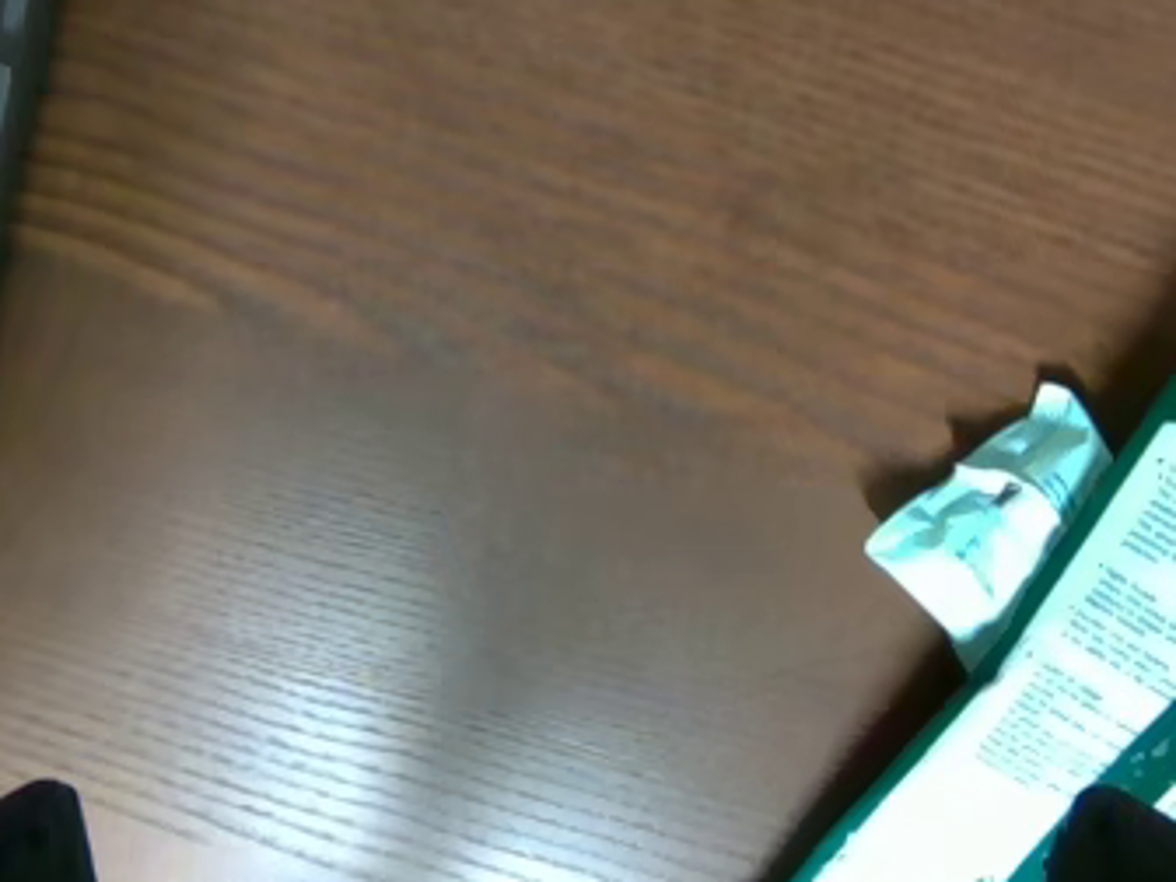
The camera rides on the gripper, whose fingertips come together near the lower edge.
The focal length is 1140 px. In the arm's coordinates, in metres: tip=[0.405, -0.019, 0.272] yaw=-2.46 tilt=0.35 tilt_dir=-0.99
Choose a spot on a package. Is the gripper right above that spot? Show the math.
Package: pixel (960, 547)
Going straight down, the gripper lands at: (522, 453)
Offset right in the image: about 0.136 m
Offset up in the image: about -0.026 m
Image right, in the arm's axes = (cos(yaw), sin(yaw)) = (cos(-2.46), sin(-2.46)) = (-0.777, -0.630)
Image up, in the arm's axes = (-sin(yaw), cos(yaw)) = (0.630, -0.777)
Move = offset right * image right + offset up * image up = 0.136 * (-0.777, -0.630) + (-0.026) * (0.630, -0.777) = (-0.122, -0.065) m
Target = tip + move = (0.405, -0.019) + (-0.122, -0.065) = (0.283, -0.084) m
Distance to move = sqrt((-0.122)^2 + (-0.065)^2) = 0.138 m
Lined up (within 0.02 m)? 0.138 >= 0.02, so no
